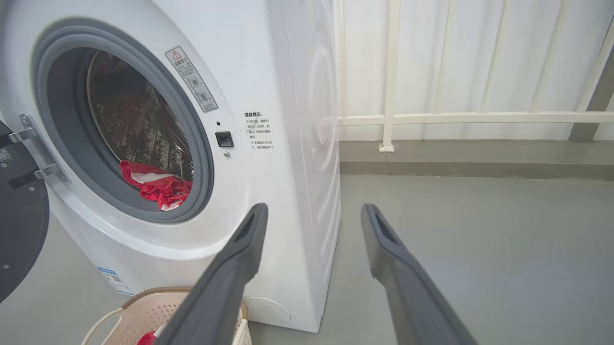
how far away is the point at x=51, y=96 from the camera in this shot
13.6in
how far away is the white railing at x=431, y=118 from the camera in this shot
36.1in
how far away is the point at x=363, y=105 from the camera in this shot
37.4in
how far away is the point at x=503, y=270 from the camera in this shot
21.9in
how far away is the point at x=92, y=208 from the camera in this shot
18.0in
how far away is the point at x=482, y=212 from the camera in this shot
28.9in
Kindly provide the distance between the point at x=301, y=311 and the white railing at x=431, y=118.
33.3in
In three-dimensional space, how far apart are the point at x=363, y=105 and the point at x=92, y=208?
35.4in
